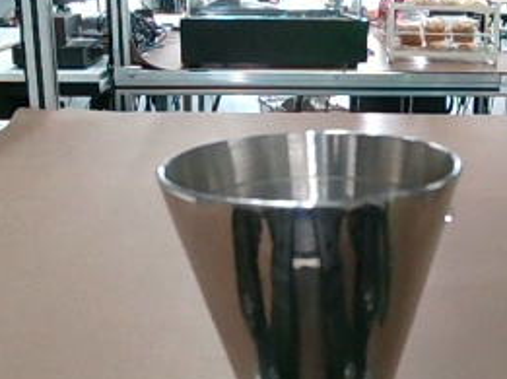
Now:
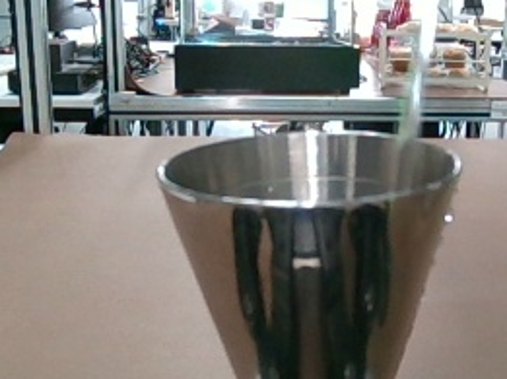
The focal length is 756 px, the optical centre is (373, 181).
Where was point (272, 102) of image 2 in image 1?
[279, 76]
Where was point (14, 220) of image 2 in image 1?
[22, 199]
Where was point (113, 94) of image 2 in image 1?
[119, 68]
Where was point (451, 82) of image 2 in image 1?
[460, 56]
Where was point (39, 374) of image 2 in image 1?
[50, 358]
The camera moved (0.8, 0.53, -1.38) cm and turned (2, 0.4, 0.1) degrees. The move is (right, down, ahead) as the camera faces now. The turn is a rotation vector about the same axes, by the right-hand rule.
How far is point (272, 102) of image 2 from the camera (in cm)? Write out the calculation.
Same point in image 1: (279, 76)
Lens distortion: small
Without the rotation = (279, 76) rotated by (-2, -0.4, -0.1) degrees = (274, 103)
Disparity in x = 274 - 272 = 2 px, too small to triangulate
Depth: about 192.4 cm
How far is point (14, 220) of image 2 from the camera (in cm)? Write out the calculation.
Same point in image 1: (22, 199)
Lens distortion: small
Without the rotation = (22, 199) rotated by (-2, -0.4, -0.1) degrees = (15, 226)
Disparity in y = 226 - 220 = 6 px, too small to triangulate
Depth: about 82.4 cm
